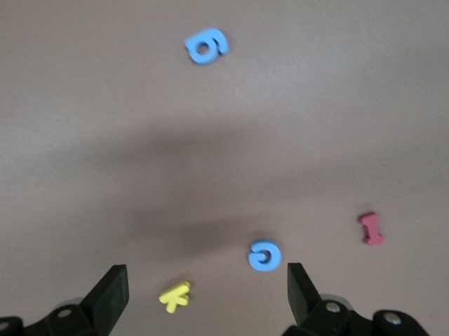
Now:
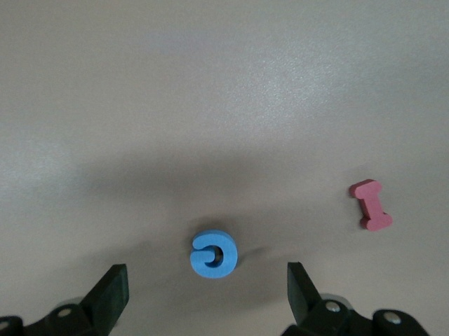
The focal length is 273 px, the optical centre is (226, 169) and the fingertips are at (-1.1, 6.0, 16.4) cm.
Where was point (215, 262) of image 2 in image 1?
[266, 261]
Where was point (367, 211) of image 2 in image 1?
[368, 233]
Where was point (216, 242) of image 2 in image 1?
[266, 247]
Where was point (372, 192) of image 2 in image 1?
[373, 221]
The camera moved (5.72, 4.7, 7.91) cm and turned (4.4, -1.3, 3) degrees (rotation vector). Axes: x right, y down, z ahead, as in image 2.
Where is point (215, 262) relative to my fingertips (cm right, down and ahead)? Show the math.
Match in image 1: (266, 261)
Lens distortion: small
Without the rotation = (266, 261) rotated by (-4.4, 1.3, -3) degrees = (279, 283)
Disparity in x = 279 - 215 = 64 px
Pixels from centre = 279 - 226 = 53 px
Depth = (focal length * move right - pixels from centre * move ahead) / disparity = (273 * 5.72 - 53 * 7.91) / 64 = (1561.56 - 419.23) / 64 = 1142.33 / 64 = 17.8 cm
Right of the camera = (x - centre x) * depth / focal length = (215 - 226) * 17.8 / 273 = -0.7 cm
Down from the camera = (y - centre y) * depth / focal length = (262 - 169) * 17.8 / 273 = 6.1 cm
Offset = (right, down, depth) - fingertips = (-0.7, 6.1, 17.8) - (-1.1, 6.0, 16.4) = (0.4, 0.1, 1.4) cm
Is that point where the fingertips would close? maybe
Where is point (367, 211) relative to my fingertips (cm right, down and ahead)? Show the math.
Match in image 1: (368, 233)
Lens distortion: small
Without the rotation = (368, 233) rotated by (-4.4, 1.3, -3) degrees = (383, 248)
Disparity in y = 248 - 211 = 37 px
Pixels from centre = 248 - 169 = 79 px
Depth = (focal length * move down - pixels from centre * move ahead) / disparity = (273 * 4.7 - 79 * 7.91) / 37 = (1283.1 - 624.89) / 37 = 658.21 / 37 = 17.8 cm
Right of the camera ~ 9.4 cm
Down from the camera ~ 2.8 cm
Offset = (right, down, depth) - fingertips = (9.4, 2.8, 17.8) - (-1.1, 6.0, 16.4) = (10.5, -3.2, 1.4) cm
Is that point where the fingertips would close? no
